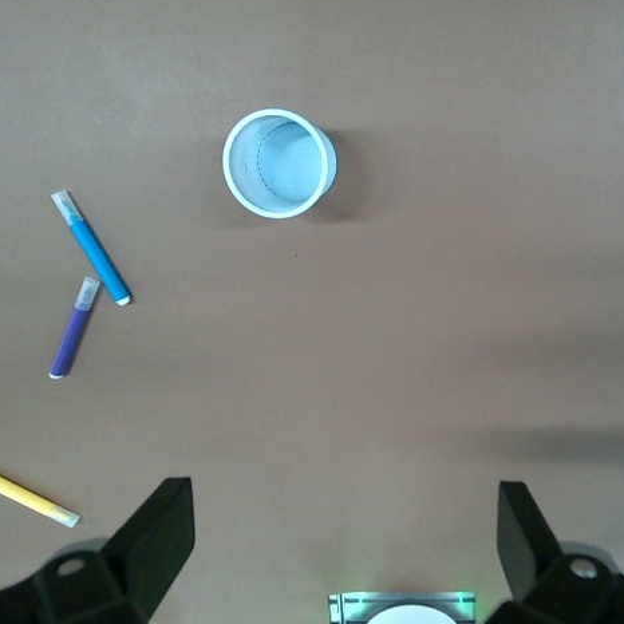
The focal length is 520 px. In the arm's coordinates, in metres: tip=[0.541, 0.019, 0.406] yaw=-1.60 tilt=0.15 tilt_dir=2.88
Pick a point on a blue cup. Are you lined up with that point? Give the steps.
Blue cup: at (277, 156)
Going straight down, the gripper lands at: (385, 262)
Offset right in the picture ≈ -0.107 m
Offset up in the picture ≈ 0.111 m
Picture right, in the arm's axes = (cos(yaw), sin(yaw)) = (cos(-1.60), sin(-1.60)) = (-0.029, -1.000)
Picture up, in the arm's axes = (-sin(yaw), cos(yaw)) = (1.000, -0.029)
Move = offset right × picture right + offset up × picture up = -0.107 × (-0.029, -1.000) + 0.111 × (1.000, -0.029) = (0.114, 0.104) m
Target = tip + move = (0.541, 0.019) + (0.114, 0.104) = (0.655, 0.123) m
Distance to move = √(0.114² + 0.104²) = 0.154 m
Lined up (within 0.02 m)? 0.154 ≥ 0.02, so no
